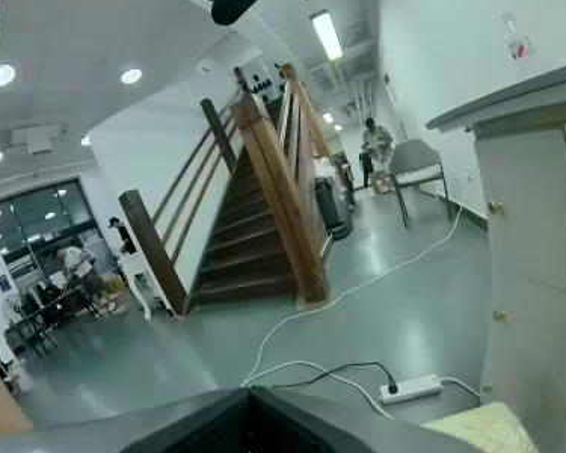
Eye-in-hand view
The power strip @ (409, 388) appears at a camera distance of 0.593 meters.
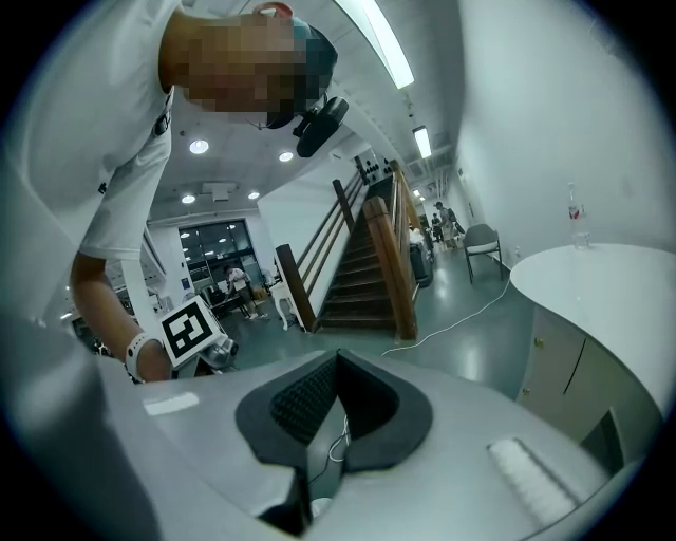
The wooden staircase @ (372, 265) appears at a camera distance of 2.468 meters.
